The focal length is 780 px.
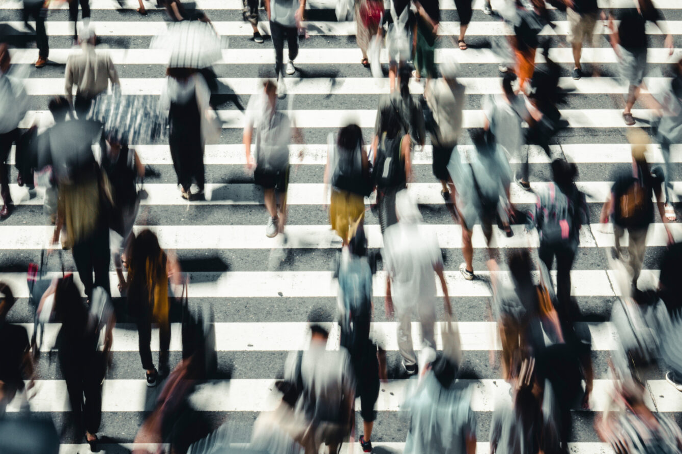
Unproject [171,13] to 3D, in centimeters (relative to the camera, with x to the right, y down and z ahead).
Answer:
(-229, -288, 1042)

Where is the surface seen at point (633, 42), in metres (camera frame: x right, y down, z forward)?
(3.39, -2.15, 9.14)

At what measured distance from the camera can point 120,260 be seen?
7.66 metres

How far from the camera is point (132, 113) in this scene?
971 centimetres

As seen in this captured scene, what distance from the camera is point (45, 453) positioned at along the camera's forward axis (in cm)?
509

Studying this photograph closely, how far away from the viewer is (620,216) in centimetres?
722

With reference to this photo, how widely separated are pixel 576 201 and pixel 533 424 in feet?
7.68

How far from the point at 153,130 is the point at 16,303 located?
3010mm

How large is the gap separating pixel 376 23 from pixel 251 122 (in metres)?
3.47

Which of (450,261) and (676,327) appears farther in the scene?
(450,261)

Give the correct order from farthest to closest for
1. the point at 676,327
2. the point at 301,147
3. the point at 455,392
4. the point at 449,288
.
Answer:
the point at 301,147 > the point at 449,288 > the point at 676,327 > the point at 455,392

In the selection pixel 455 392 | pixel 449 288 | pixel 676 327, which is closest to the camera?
pixel 455 392

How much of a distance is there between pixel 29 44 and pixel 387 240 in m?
7.53

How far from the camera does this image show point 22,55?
11070 millimetres

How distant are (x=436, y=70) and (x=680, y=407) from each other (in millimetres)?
4697

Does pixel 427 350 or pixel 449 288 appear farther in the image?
pixel 449 288

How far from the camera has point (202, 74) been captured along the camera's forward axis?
848 cm

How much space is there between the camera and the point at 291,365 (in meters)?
5.63

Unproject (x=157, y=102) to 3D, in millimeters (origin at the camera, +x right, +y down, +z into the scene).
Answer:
(-2451, -1654, 10306)

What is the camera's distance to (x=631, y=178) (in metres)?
7.08

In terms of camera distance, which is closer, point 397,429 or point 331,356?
point 331,356

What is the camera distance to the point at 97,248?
691cm

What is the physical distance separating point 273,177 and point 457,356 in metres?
2.84
